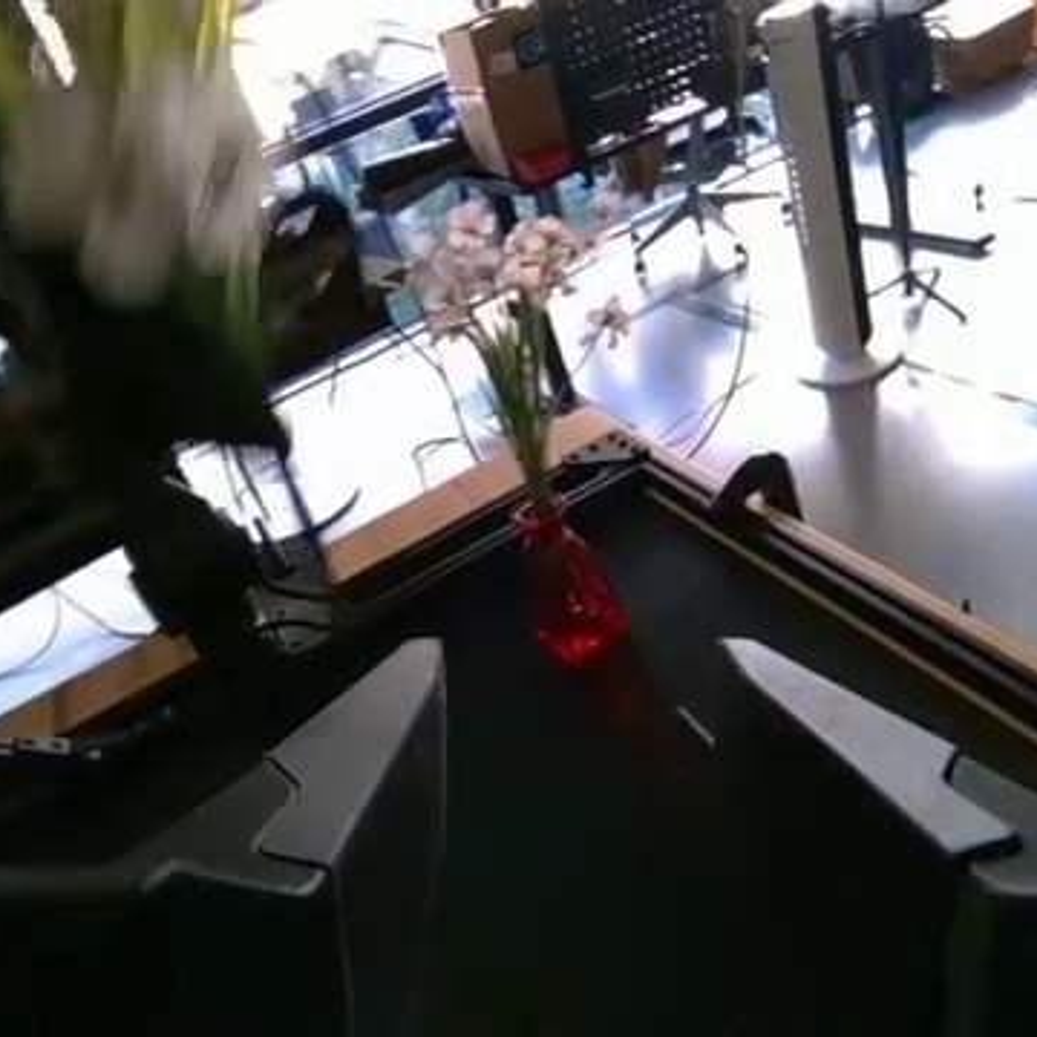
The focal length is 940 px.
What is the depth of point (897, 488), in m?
2.134
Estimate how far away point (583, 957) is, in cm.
46.5
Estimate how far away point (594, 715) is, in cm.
60.3
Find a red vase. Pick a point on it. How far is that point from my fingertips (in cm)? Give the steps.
Where the fingertips would meet: pixel (600, 679), depth ≈ 10.9 cm
Red vase: pixel (580, 620), depth ≈ 64.7 cm
Forward = object depth − fingertip depth = 64.7 − 10.9 = 53.8 cm
Right of the fingertips ≈ 3.8 cm
Down from the fingertips ≈ 5.1 cm
Total distance = √(forward² + right² + down²) = √(53.8² + 3.8² + 5.1²) = 54.2 cm
